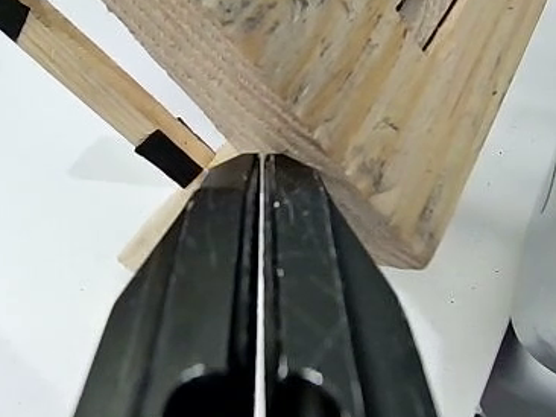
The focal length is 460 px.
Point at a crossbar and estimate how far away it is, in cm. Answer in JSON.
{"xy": [78, 52], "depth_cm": 16.5}
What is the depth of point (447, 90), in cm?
11.5
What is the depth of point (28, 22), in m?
0.160
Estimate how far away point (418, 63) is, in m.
0.106
